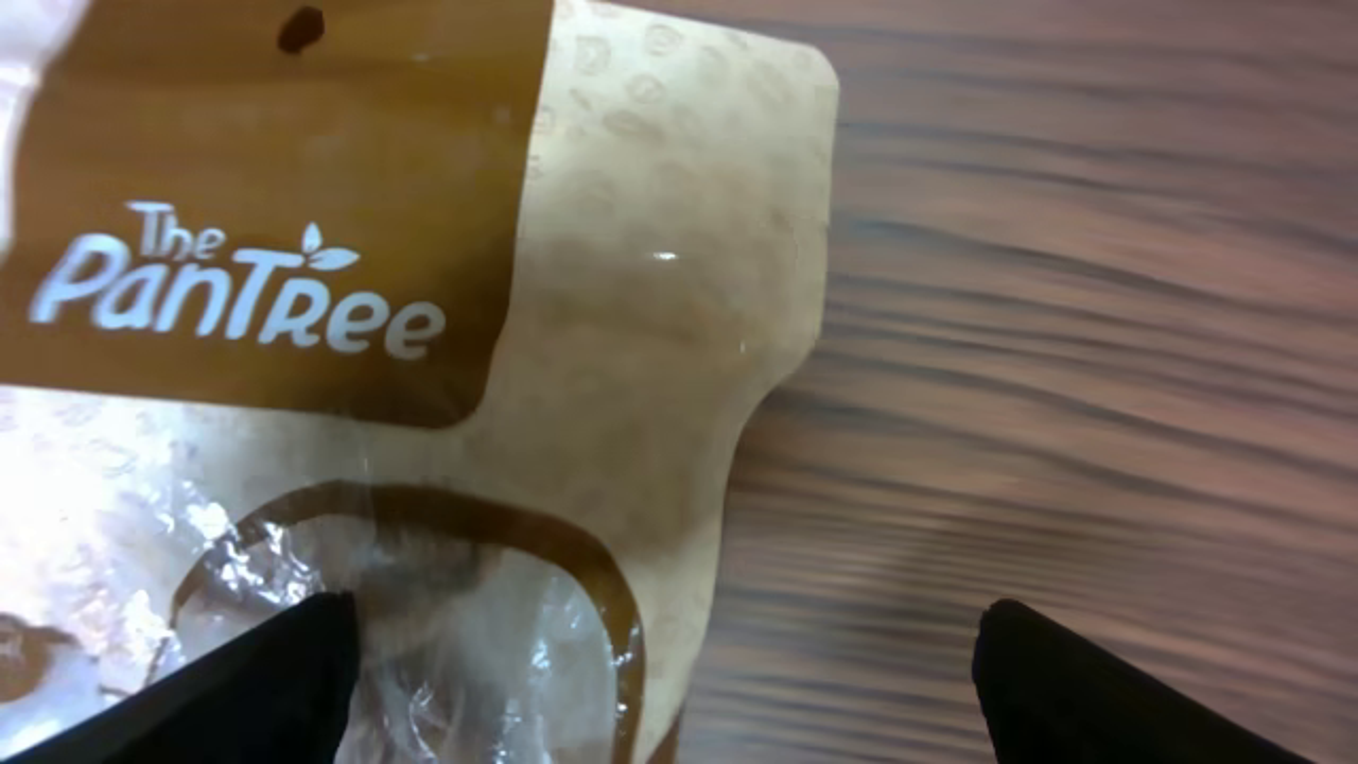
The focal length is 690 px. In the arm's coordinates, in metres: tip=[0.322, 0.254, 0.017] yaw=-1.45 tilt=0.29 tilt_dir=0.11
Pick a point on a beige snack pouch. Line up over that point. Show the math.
Beige snack pouch: pixel (412, 268)
Where the gripper would land: (672, 561)
Offset right in the picture ≈ -0.039 m
Offset up in the picture ≈ 0.049 m
Picture right, in the arm's axes = (cos(yaw), sin(yaw)) = (cos(-1.45), sin(-1.45)) = (0.121, -0.993)
Picture up, in the arm's axes = (-sin(yaw), cos(yaw)) = (0.993, 0.121)
Move = offset right · picture right + offset up · picture up = -0.039 · (0.121, -0.993) + 0.049 · (0.993, 0.121) = (0.044, 0.045) m
New position = tip + move = (0.322, 0.254) + (0.044, 0.045) = (0.366, 0.299) m
Distance to move = √(0.044² + 0.045²) = 0.063 m
Lined up before moving (within 0.02 m)? 0.063 ≥ 0.02, so no
